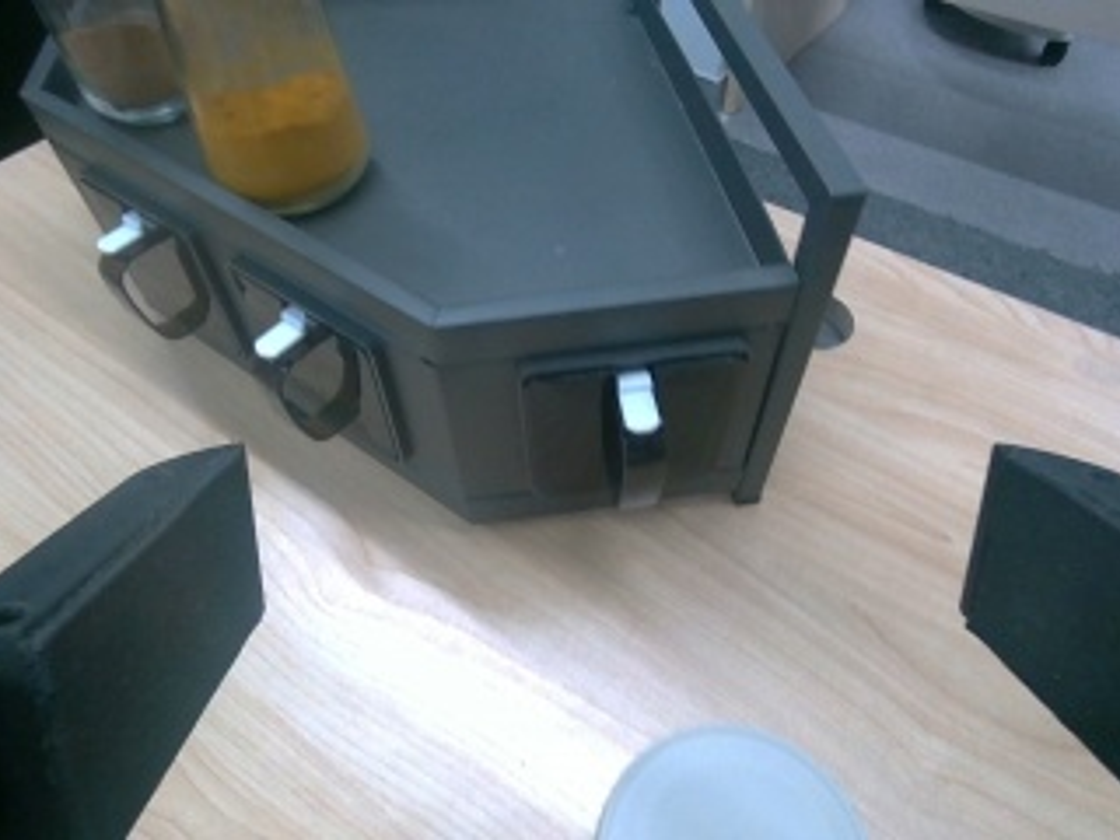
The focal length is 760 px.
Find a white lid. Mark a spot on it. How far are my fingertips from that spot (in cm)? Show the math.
Where the fingertips would meet: at (605, 465), depth ≈ 11.2 cm
White lid: at (719, 782), depth ≈ 15.8 cm
Forward = object depth − fingertip depth = 15.8 − 11.2 = 4.6 cm
Right of the fingertips ≈ 2.8 cm
Down from the fingertips ≈ 6.9 cm
Total distance = √(forward² + right² + down²) = √(4.6² + 2.8² + 6.9²) = 8.8 cm
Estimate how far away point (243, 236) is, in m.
0.284
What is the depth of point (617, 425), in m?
0.264
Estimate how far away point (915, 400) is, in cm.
39.1
